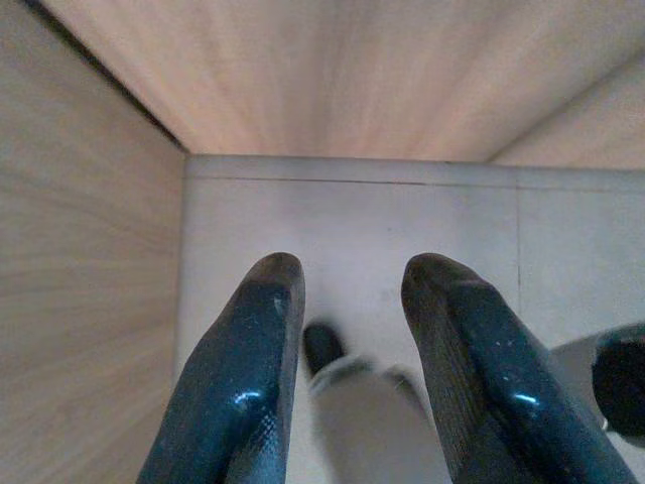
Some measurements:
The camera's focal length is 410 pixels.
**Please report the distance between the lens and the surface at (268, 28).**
31.6cm

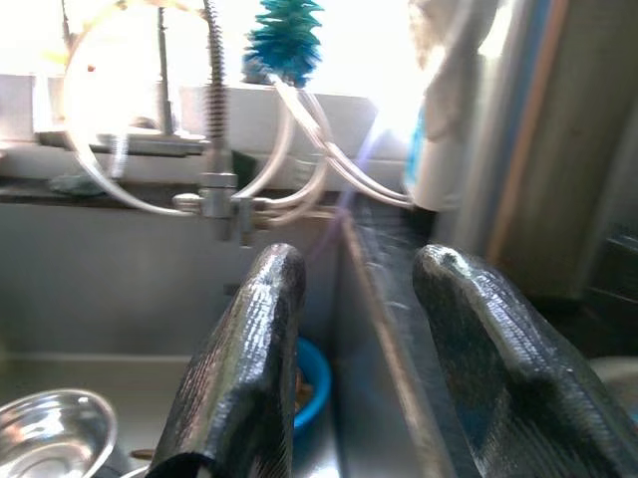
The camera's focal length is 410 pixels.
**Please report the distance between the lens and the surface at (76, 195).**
42.7cm

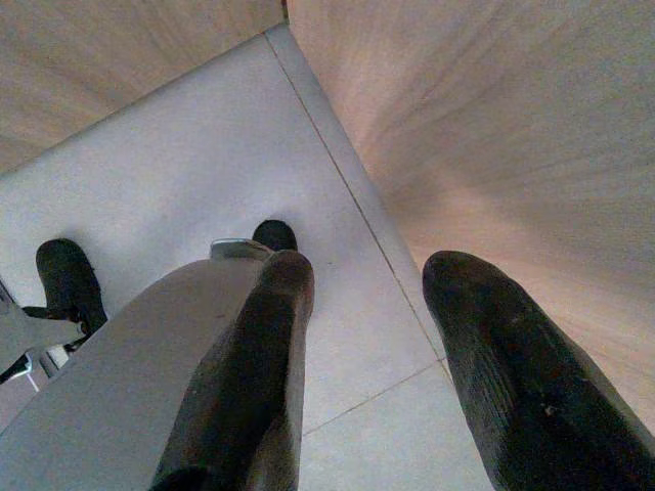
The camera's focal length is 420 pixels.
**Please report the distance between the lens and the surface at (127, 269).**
59.9cm

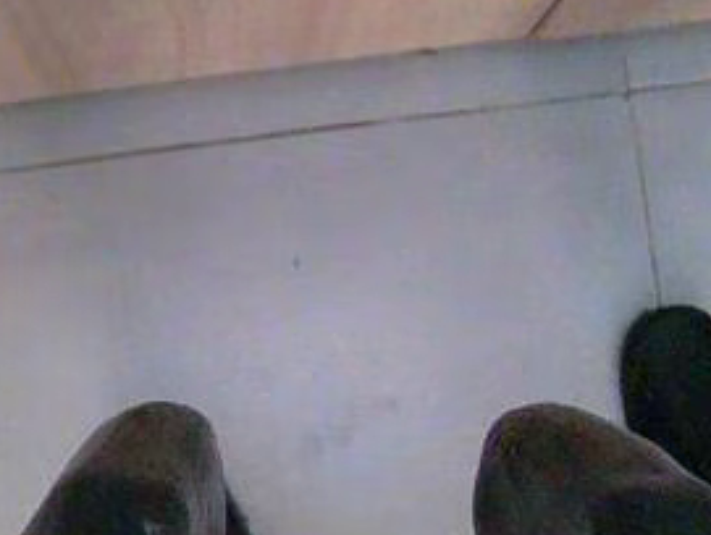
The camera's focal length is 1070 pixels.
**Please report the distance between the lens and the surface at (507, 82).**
67.2cm

